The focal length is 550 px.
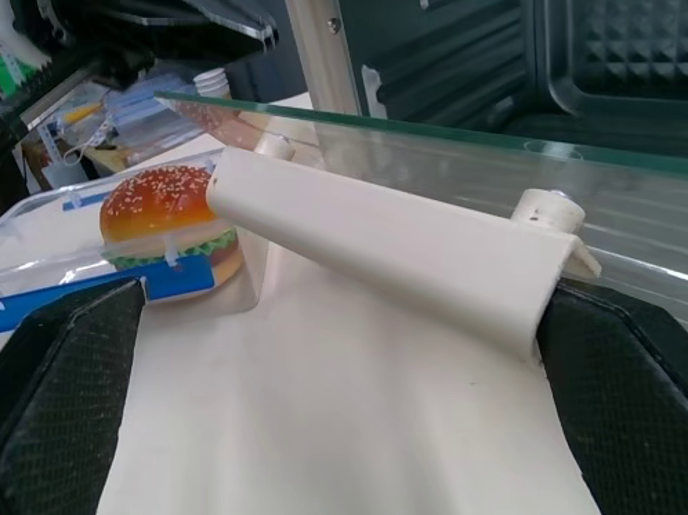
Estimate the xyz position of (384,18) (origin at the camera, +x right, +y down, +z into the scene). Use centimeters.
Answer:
(2.1, -12.5, 28.6)

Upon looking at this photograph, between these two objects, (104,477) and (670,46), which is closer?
(104,477)

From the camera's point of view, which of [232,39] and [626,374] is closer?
[626,374]

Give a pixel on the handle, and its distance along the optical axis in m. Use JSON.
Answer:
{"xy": [387, 254], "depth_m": 0.117}

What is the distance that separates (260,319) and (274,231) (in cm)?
18.7

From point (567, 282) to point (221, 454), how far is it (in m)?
0.195

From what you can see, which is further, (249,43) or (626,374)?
(249,43)

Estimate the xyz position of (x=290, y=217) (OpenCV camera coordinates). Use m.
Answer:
(-0.014, -0.011, 0.142)

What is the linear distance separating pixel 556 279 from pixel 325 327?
8.74 inches

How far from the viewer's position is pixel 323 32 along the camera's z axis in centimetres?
27.3

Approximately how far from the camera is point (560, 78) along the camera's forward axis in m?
0.380

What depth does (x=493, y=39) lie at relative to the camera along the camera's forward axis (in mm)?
349

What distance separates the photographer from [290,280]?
0.356 m

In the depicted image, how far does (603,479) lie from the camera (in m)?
0.077

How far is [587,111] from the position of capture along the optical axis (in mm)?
381

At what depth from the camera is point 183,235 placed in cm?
31.0

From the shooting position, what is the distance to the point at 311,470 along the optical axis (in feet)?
0.736

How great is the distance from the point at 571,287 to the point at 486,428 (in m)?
0.150
